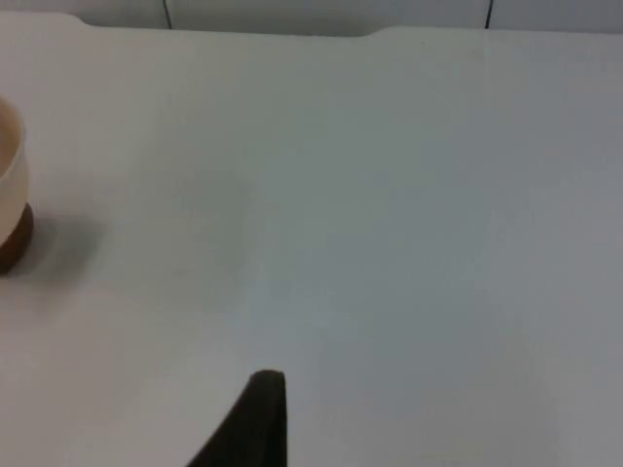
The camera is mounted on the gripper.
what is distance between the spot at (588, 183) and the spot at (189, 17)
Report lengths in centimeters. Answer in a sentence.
It's about 51.7 cm.
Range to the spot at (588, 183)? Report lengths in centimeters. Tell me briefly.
54.2 cm or so.
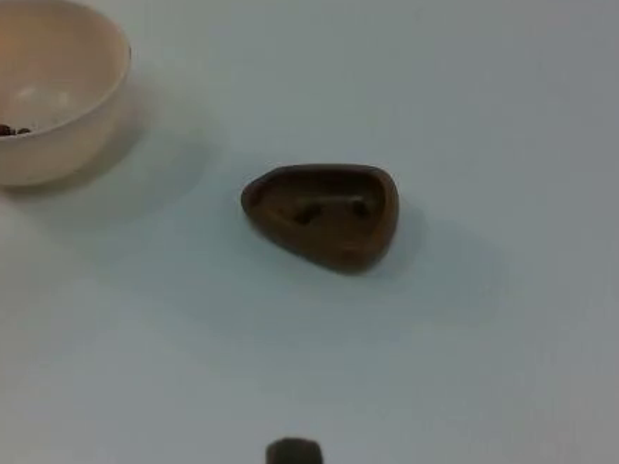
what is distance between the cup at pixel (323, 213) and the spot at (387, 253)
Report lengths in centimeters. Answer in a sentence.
It's about 4.8 cm.
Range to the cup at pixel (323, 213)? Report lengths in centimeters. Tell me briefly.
53.6 cm or so.
